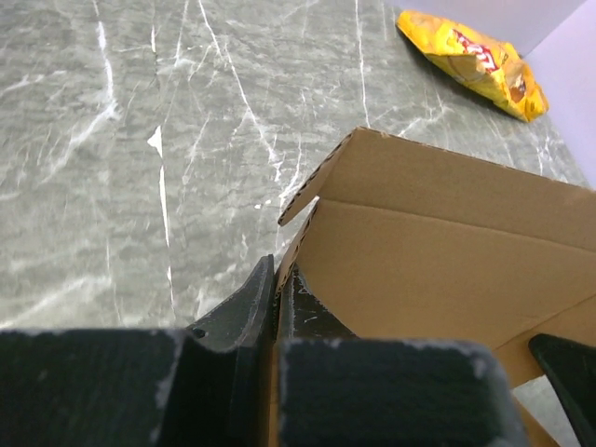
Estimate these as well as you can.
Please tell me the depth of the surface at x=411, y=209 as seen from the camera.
0.143 m
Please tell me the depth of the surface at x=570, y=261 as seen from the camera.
0.182 m
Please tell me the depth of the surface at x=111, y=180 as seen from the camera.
0.246 m
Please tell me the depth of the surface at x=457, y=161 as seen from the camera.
0.128 m
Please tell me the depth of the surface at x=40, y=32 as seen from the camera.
0.276 m
